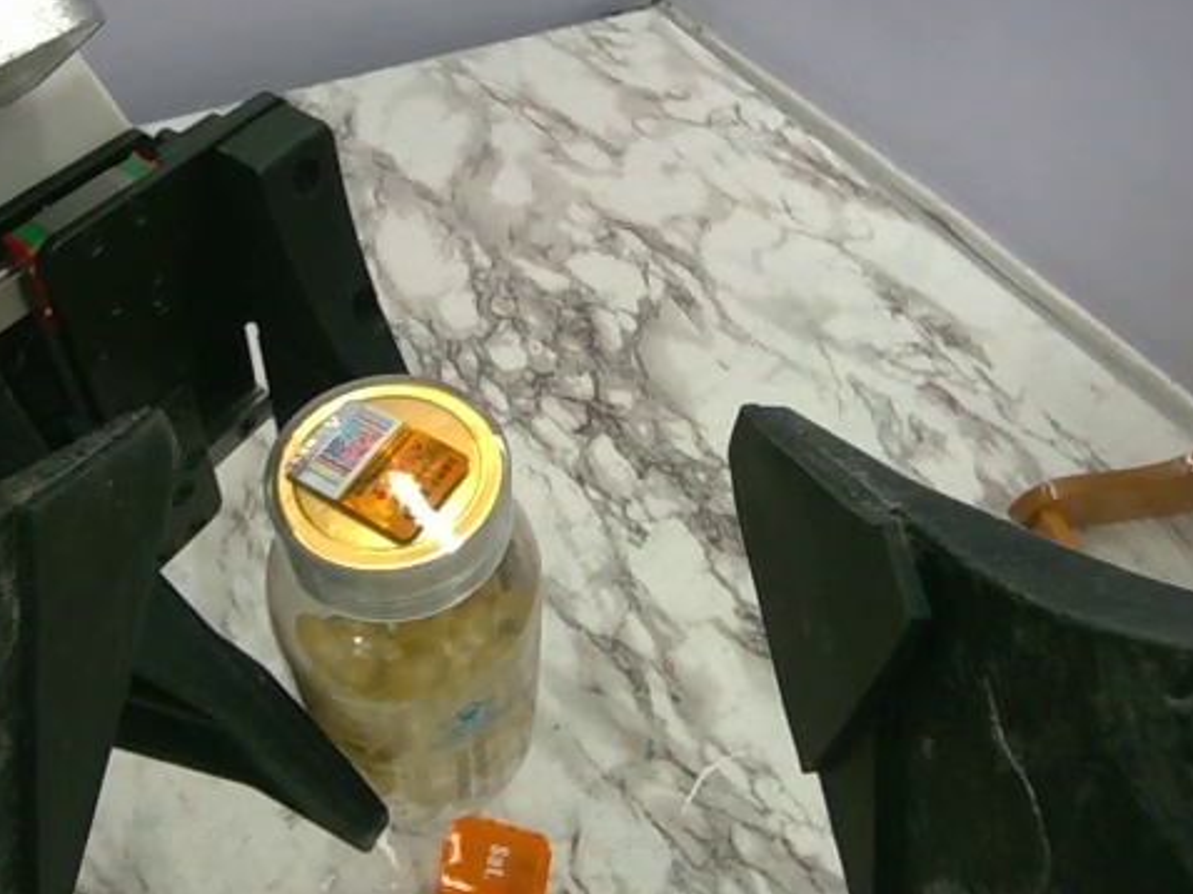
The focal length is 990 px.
The picture puts the jar at pixel column 405, row 563 at a depth of 6 inches.
The jar at pixel column 405, row 563 is approximately 2 inches in width.
The gold lid at pixel column 350, row 563 lies at a distance from the small orange box at pixel column 495, row 860 of about 11 inches.
